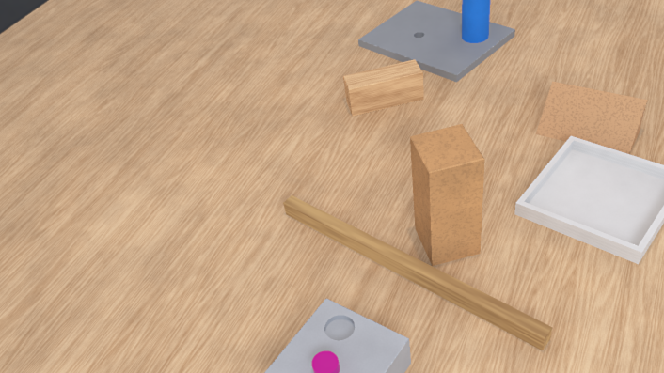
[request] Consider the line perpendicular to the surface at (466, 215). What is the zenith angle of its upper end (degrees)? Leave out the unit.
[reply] 90
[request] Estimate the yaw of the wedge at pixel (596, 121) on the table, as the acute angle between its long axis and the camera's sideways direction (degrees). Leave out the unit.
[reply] 32
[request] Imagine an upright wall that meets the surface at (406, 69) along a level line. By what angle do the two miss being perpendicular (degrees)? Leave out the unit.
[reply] 0
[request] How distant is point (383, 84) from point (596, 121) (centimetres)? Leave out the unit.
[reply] 20.8
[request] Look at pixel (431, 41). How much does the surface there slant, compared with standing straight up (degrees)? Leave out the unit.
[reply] 90
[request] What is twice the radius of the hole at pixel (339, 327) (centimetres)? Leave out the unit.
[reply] 2.2
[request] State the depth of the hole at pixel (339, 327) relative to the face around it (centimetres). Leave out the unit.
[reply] 0.5
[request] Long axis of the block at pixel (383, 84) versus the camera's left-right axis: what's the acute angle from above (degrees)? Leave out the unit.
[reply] 12
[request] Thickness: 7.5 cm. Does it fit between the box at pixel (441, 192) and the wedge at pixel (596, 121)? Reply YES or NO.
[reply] YES
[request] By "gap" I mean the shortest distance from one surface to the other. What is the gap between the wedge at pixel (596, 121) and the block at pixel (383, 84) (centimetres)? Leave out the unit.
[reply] 12.5
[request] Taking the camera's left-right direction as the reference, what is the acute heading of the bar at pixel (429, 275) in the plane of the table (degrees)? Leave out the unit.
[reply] 40
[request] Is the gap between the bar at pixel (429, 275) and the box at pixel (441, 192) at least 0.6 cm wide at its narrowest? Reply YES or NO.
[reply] YES
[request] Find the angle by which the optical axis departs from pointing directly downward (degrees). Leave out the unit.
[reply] 48
